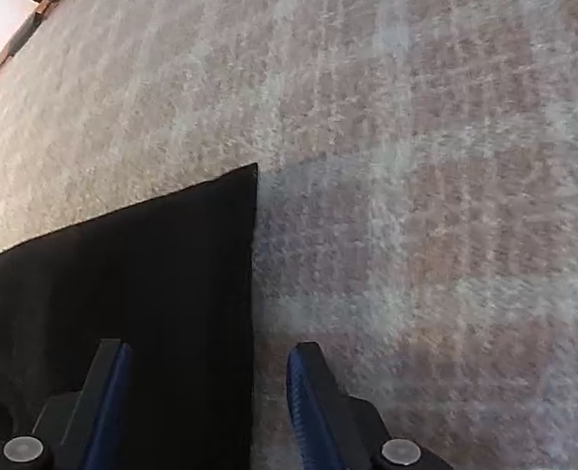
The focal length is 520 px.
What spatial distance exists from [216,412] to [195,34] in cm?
17.2

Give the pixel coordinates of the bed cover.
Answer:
(484, 138)

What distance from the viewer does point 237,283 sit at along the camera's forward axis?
0.501ft

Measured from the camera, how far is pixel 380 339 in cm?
12.4

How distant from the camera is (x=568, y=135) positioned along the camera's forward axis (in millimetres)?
108

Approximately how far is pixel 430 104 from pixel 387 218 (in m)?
0.03

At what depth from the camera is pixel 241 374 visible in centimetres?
14.1

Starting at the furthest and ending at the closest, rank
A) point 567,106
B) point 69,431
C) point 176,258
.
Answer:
point 176,258
point 567,106
point 69,431

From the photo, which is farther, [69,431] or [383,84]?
[383,84]

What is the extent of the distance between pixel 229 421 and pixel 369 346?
0.04 meters

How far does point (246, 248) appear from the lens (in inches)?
6.10

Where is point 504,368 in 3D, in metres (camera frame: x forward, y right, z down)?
(0.103, 0.048, 0.029)

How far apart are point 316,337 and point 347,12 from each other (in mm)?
109

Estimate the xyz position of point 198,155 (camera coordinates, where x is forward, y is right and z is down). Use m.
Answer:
(0.196, -0.035, -0.031)

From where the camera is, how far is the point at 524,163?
0.11 m

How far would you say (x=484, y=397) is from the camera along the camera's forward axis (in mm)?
103

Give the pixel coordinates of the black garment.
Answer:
[109,272]

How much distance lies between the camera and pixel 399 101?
142 millimetres
